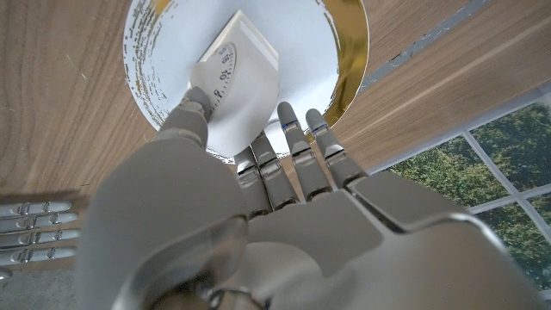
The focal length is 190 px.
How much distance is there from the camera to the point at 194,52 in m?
0.188

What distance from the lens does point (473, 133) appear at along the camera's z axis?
0.391m

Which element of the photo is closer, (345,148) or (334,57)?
(334,57)

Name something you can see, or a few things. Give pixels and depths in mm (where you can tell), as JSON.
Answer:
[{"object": "timer", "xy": [237, 70]}, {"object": "plate", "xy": [349, 59], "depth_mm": 218}]

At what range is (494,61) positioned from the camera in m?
0.275

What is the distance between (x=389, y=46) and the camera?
22.6cm

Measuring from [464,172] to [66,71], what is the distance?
62.4 centimetres

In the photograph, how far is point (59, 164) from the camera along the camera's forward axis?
27.7 cm

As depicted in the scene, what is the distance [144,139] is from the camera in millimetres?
269

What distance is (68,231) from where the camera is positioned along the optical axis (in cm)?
31.3

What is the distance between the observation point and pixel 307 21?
0.183 metres

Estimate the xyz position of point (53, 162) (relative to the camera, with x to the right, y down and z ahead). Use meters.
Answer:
(-0.307, 0.004, 0.273)

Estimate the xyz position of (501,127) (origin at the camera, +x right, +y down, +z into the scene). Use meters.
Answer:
(0.442, -0.056, 0.371)

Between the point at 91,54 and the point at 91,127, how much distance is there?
100mm

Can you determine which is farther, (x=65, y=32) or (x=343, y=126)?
(x=343, y=126)

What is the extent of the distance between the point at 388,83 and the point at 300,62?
14.2cm

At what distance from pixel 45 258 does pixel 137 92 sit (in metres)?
0.304

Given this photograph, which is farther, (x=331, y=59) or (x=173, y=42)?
(x=331, y=59)
